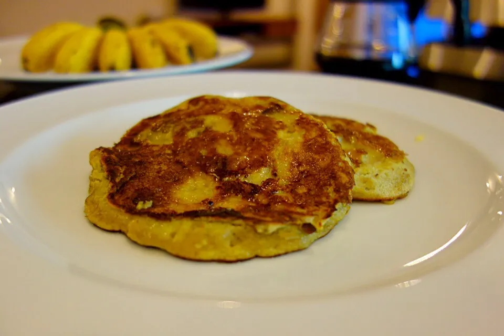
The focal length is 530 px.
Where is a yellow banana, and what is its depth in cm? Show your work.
Pixel: (46, 46)
Endpoints: (23, 68), (72, 22)
Apparent span = √((72 - 23)² + (68 - 22)²) = 67 px
Actual span ≈ 5.6 cm
Distance = focal length × actual span / apparent span = 530 × 5.6 / 67 = 44.3 cm
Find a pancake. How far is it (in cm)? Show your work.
Pixel: (223, 179)
Endpoints: (91, 186), (353, 173)
Apparent span = √((353 - 91)² + (186 - 173)²) = 262 px
Actual span ≈ 11.0 cm
Distance = focal length × actual span / apparent span = 530 × 11.0 / 262 = 22.3 cm
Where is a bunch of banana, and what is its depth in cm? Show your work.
Pixel: (117, 46)
Endpoints: (21, 52), (217, 40)
Apparent span = √((217 - 21)² + (52 - 40)²) = 196 px
Actual span ≈ 16.6 cm
Distance = focal length × actual span / apparent span = 530 × 16.6 / 196 = 44.9 cm
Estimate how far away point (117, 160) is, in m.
0.23
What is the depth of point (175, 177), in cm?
22.2
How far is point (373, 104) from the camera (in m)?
0.33
